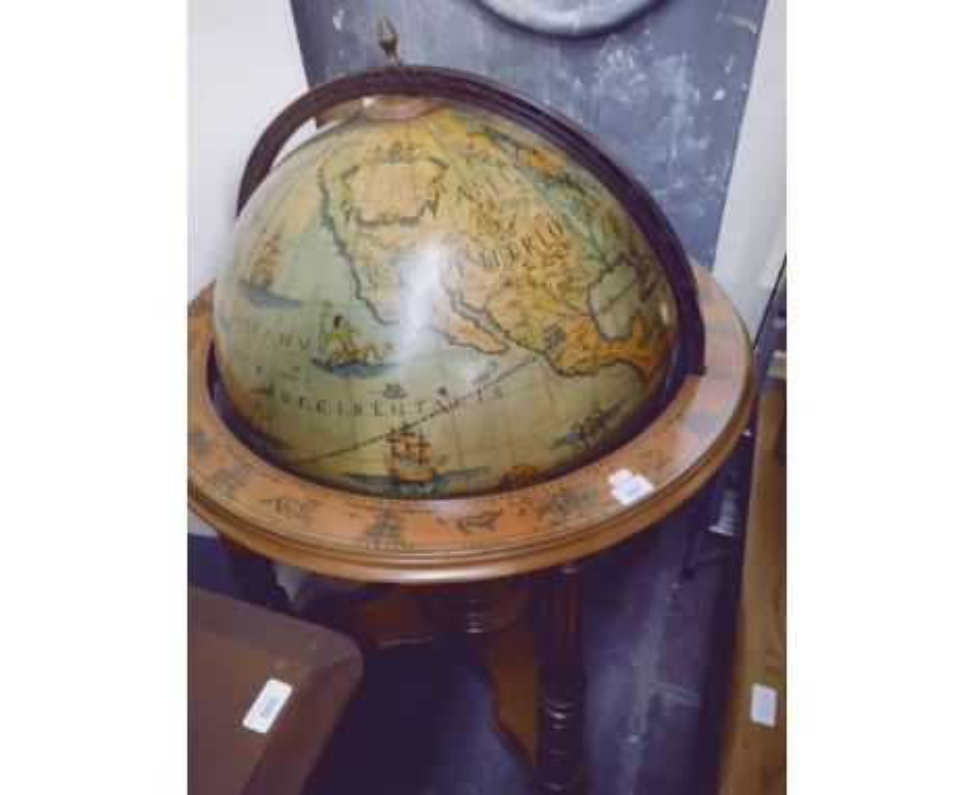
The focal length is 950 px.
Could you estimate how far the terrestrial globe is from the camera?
104.1 cm
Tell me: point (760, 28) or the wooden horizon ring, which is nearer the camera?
the wooden horizon ring
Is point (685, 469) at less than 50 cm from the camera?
no
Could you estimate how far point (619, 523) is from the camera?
104.3 cm
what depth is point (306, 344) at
107.3 cm
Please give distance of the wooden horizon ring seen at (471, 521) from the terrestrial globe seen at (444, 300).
24.3 cm
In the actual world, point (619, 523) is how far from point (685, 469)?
10.5 cm
